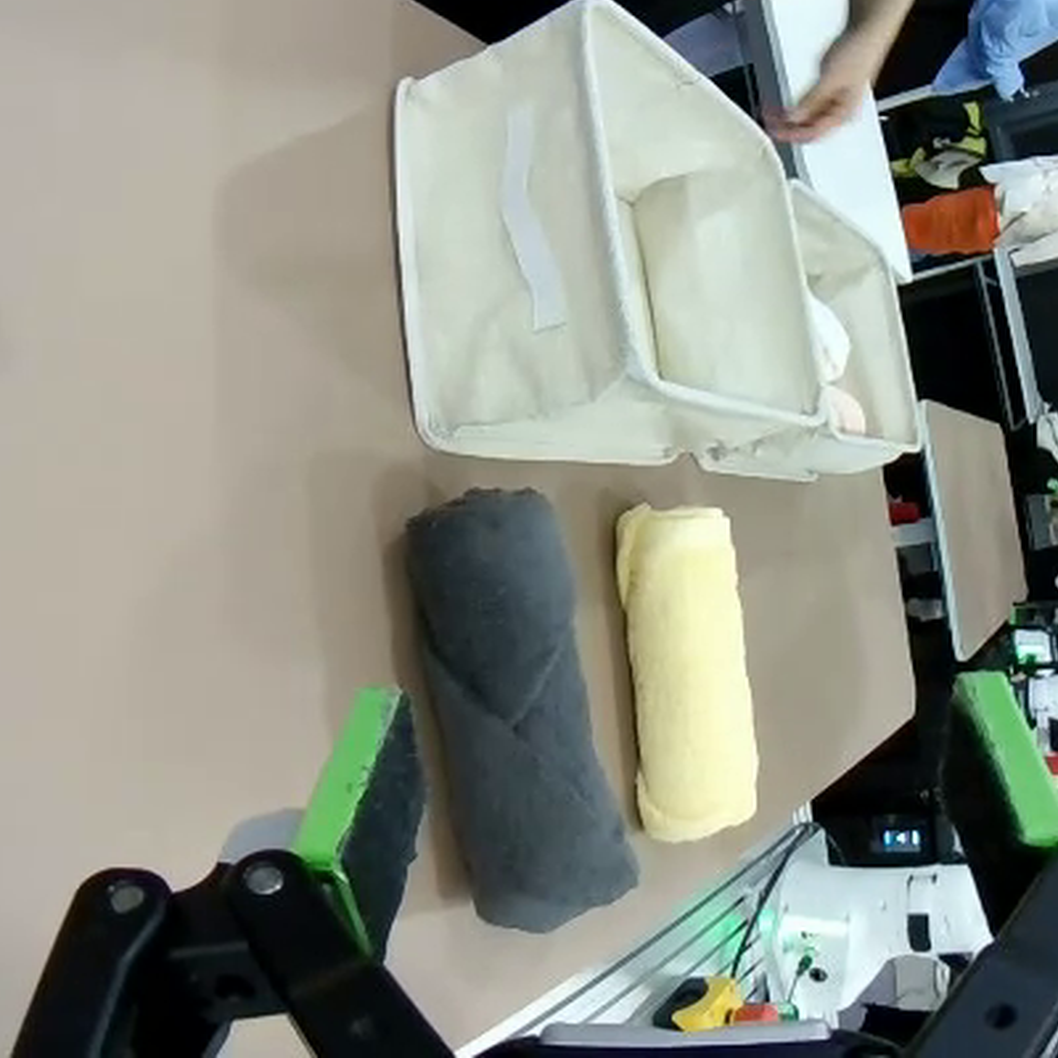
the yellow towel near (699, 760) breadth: 7.3 centimeters
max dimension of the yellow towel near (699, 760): 20.7 centimeters
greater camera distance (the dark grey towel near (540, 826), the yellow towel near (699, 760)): The yellow towel
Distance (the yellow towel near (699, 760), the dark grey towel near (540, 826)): 18.1 centimeters
